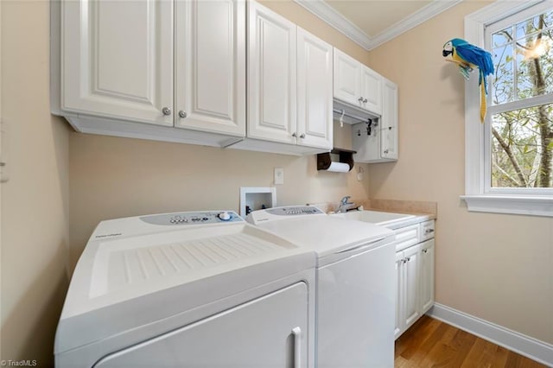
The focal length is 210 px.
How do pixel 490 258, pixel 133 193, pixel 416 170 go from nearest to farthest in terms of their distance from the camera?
1. pixel 133 193
2. pixel 490 258
3. pixel 416 170

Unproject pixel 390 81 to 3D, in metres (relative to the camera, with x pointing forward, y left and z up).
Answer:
(2.30, -1.24, 1.11)

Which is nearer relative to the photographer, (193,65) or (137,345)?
(137,345)

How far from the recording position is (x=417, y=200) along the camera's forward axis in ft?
7.22

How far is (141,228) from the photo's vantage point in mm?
989

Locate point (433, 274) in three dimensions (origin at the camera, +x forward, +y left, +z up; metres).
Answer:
(2.04, -1.51, -0.87)

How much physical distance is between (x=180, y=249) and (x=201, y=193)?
58cm

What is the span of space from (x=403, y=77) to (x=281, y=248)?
96.8 inches

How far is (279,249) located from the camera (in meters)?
0.82

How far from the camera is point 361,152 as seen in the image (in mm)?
2307

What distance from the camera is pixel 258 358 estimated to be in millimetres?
638

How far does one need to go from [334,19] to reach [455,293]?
287 centimetres

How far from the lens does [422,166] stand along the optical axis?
85.4 inches

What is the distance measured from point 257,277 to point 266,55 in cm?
125

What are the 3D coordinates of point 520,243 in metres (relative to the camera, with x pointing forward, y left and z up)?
(1.62, -1.87, -0.45)

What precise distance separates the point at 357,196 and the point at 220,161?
5.51 feet

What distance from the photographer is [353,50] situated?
95.3 inches

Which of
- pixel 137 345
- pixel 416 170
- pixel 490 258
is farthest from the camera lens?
pixel 416 170

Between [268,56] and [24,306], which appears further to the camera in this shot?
[268,56]

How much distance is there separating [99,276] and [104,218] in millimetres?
649

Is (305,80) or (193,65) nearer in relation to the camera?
(193,65)

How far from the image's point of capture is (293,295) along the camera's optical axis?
0.73 meters

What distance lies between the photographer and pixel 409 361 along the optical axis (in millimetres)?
1508
